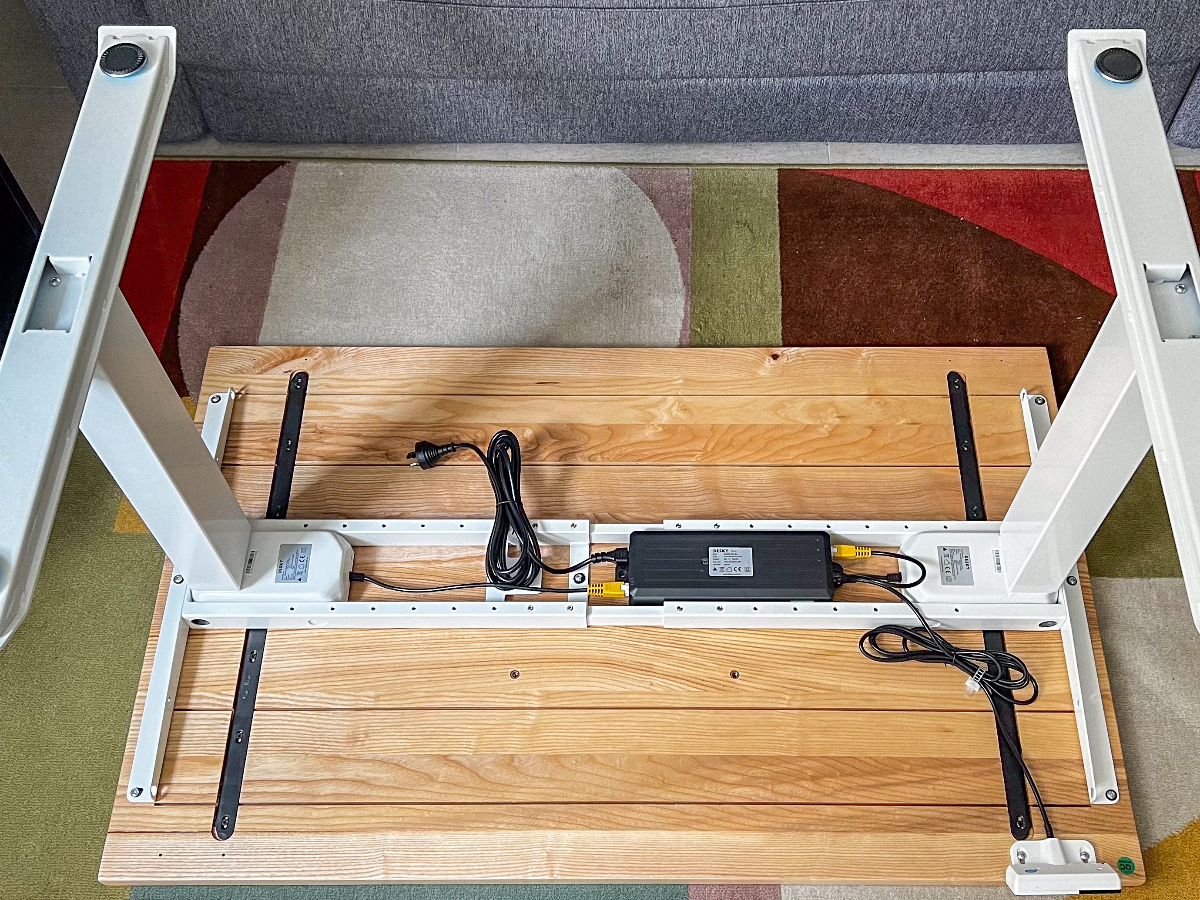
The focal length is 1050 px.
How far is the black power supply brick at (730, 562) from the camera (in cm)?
133.6
